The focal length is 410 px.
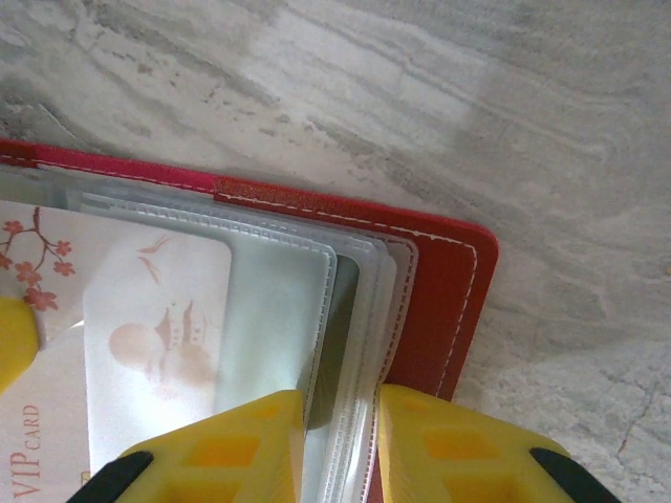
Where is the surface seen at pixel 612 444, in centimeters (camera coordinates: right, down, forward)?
(6.2, 4.3, 9.1)

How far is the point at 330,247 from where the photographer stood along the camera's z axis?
8.1 centimetres

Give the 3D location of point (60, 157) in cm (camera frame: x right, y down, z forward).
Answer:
(-6.1, -2.1, 8.9)

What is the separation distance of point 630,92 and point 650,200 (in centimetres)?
1.9

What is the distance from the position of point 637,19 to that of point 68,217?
10.6 cm

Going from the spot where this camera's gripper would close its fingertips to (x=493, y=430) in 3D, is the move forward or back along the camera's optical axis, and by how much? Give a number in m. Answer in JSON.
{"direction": "back", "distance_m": 0.024}

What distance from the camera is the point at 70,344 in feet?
0.305

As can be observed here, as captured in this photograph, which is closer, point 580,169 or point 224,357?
point 580,169

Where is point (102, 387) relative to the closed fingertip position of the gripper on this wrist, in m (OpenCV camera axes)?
(-0.058, -0.003, 0.004)

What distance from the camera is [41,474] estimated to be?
0.361 feet

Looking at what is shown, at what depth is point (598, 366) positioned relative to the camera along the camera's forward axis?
0.277ft

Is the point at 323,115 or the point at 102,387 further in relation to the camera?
the point at 102,387

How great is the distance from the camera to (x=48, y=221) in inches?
3.21

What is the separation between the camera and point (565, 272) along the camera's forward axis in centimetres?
7.9

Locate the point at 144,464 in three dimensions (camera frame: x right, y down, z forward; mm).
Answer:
(-29, 32, 61)

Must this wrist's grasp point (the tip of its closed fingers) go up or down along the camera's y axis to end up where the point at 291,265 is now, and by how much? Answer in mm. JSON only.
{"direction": "up", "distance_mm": 33}

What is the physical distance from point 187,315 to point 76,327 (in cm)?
2.6

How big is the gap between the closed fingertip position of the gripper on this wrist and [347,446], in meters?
0.010

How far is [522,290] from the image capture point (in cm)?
8.2

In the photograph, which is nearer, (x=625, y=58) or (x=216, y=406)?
(x=625, y=58)

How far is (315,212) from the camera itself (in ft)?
0.270

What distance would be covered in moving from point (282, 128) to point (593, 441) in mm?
97

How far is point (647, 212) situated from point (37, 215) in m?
0.115

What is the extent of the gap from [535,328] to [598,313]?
0.47 inches

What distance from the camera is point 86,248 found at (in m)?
0.084
